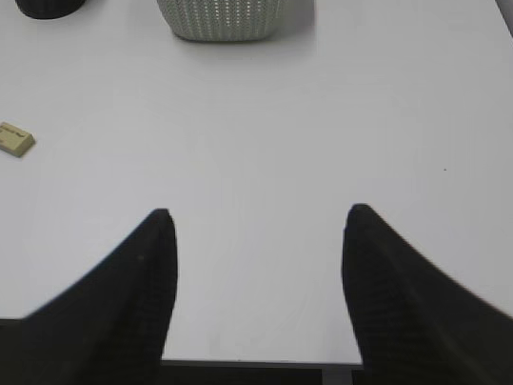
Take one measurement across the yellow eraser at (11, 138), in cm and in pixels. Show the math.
Actual span ≈ 2.1 cm
Endpoints: (6, 150), (16, 128)
Span in the image = √((16 − 6)² + (150 − 128)²) = 24 px
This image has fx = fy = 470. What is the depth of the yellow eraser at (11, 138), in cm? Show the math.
Distance from the camera = focal length × actual span / span in the image = 470 × 2.1 / 24 = 41.1 cm
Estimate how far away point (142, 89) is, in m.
0.45
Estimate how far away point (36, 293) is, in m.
0.33
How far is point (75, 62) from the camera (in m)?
0.47
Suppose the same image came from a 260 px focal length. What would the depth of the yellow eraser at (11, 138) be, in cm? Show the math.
Distance from the camera = focal length × actual span / span in the image = 260 × 2.1 / 24 = 22.8 cm
